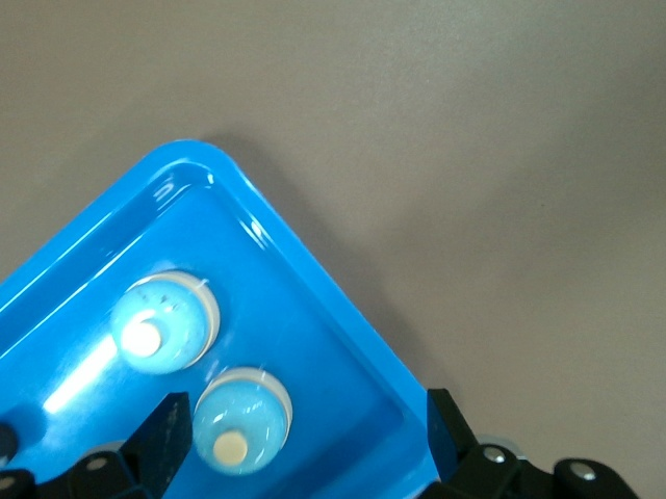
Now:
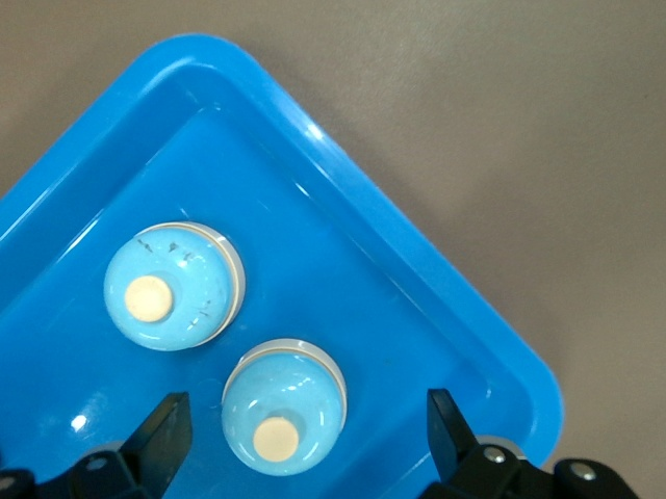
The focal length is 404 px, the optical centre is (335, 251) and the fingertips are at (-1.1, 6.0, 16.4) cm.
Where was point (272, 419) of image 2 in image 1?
[229, 432]
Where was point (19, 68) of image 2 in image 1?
[51, 141]
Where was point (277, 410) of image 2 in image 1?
[233, 426]
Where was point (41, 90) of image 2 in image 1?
[68, 161]
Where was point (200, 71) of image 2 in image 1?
[191, 166]
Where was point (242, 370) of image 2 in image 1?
[212, 391]
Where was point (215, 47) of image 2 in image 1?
[204, 150]
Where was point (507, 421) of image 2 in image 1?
[409, 450]
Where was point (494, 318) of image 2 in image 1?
[402, 373]
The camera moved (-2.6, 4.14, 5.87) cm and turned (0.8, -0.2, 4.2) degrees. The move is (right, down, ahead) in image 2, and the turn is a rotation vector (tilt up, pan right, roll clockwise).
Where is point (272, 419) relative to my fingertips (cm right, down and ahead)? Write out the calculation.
In image 1: (229, 432)
Lens distortion: small
With the camera's turn undone = (229, 432) rotated by (-0.8, 0.2, -4.2) degrees = (244, 446)
Shift in x = 244 - 272 = -28 px
Pixels from centre = 244 - 335 = -91 px
Depth = (focal length * move right - pixels from centre * move ahead) / shift = (404 * (-2.6) - (-91) * 5.87) / (-28) = (-1050.4 - (-534.17)) / (-28) = -516.23 / (-28) = 18.4 cm
Right of the camera = (x - centre x) * depth / focal length = (272 - 335) * 18.4 / 404 = -2.9 cm
Down from the camera = (y - centre y) * depth / focal length = (419 - 251) * 18.4 / 404 = 7.7 cm
From the fingertips = (right, down, depth) - fingertips = (-2.9, 7.7, 18.4) - (-1.1, 6.0, 16.4) = (-1.8, 1.7, 2.0) cm
Between the fingers? no
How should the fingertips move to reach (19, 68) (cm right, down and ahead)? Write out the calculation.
In image 1: (51, 141)
Lens distortion: small
With the camera's turn undone = (51, 141) rotated by (-0.8, 0.2, -4.2) degrees = (47, 168)
Shift in y = 168 - 68 = 100 px
Pixels from centre = 168 - 251 = -83 px
Depth = (focal length * move down - pixels from centre * move ahead) / shift = (404 * 4.14 - (-83) * 5.87) / 100 = (1672.56 - (-487.21)) / 100 = 2159.77 / 100 = 21.6 cm
Right of the camera: about -17.1 cm
Down from the camera: about -9.9 cm
From the fingertips = (right, down, depth) - fingertips = (-17.1, -9.9, 21.6) - (-1.1, 6.0, 16.4) = (-16.0, -15.9, 5.2) cm
Between the fingers? no
